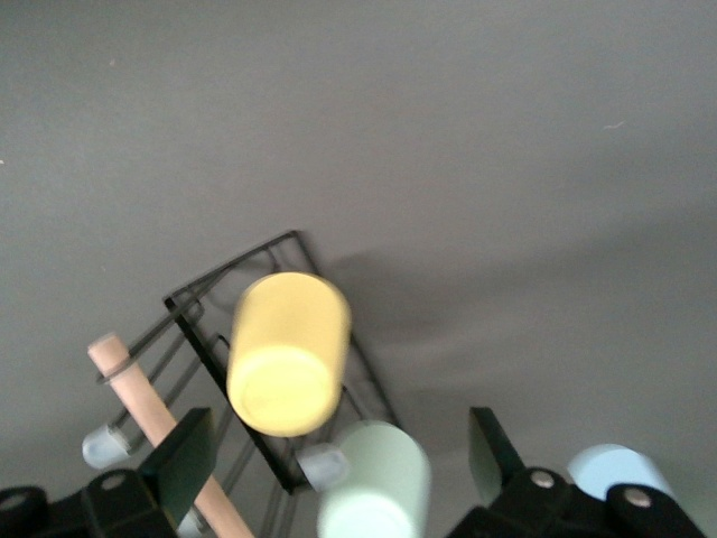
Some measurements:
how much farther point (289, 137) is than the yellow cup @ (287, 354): 11.8 cm.
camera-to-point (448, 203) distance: 35.6 cm.
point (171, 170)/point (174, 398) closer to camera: Point (171, 170).
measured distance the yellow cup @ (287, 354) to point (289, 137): 19.1 cm.
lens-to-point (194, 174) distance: 35.3 cm.
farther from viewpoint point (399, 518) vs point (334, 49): Point (334, 49).
